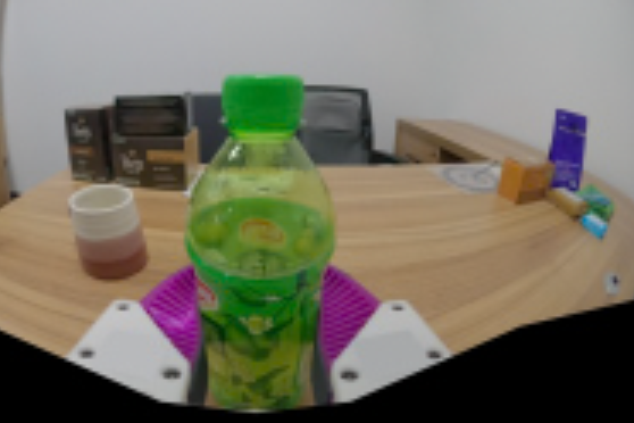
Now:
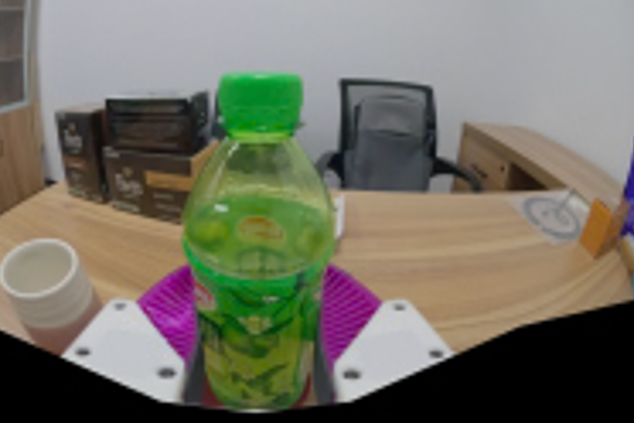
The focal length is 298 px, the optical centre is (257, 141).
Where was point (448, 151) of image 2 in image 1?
[384, 144]
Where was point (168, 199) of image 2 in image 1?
[165, 171]
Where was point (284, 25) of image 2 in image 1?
[233, 39]
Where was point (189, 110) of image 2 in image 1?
[181, 104]
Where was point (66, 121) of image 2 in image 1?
[76, 116]
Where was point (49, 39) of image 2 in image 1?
[13, 52]
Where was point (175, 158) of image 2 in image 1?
[172, 139]
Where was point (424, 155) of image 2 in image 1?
[361, 148]
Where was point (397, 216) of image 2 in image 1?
[334, 179]
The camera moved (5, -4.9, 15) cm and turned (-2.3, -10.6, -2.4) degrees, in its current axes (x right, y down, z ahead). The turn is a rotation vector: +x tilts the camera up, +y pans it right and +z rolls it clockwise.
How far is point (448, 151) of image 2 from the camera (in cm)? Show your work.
Match in image 1: (384, 144)
Lens distortion: too large to triangulate
Estimated depth ≈ 140.4 cm
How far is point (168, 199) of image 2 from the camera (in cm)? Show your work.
Match in image 1: (165, 171)
Lens distortion: small
Without the rotation = (165, 171) rotated by (2.3, 10.6, 2.4) degrees = (222, 155)
Shift in x = 222 - 168 = 54 px
Pixels from centre = 222 - 257 = -35 px
Depth = (focal length · move right - pixels from centre · move ahead) / shift = (298 · 5 - (-35) · 15) / 54 = (1490 - (-525)) / 54 = 2015 / 54 = 37.3 cm
